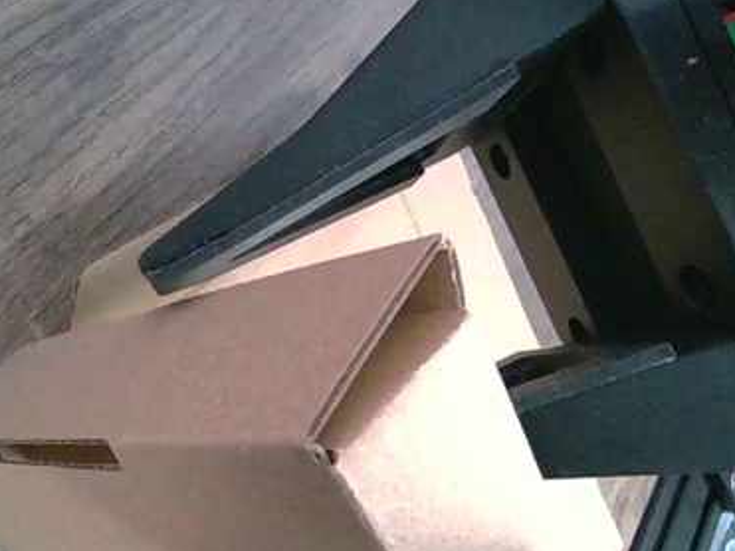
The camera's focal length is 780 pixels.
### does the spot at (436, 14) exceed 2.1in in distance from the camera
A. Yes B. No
A

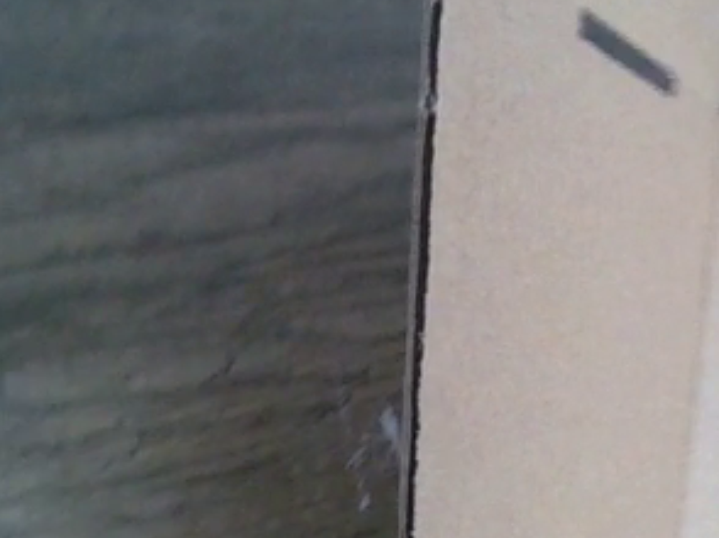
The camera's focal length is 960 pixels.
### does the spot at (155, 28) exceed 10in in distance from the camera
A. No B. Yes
A

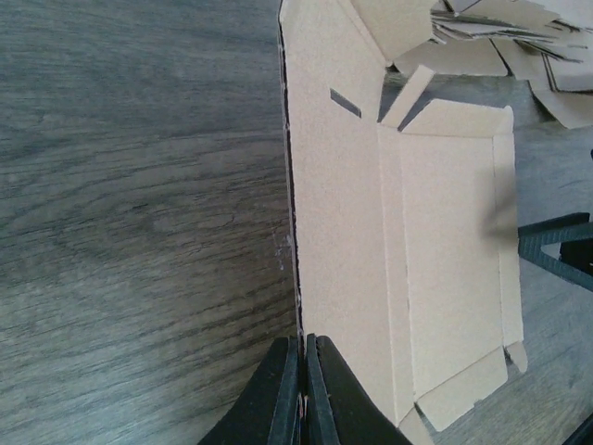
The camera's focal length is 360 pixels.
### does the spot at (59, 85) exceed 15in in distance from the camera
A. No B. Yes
A

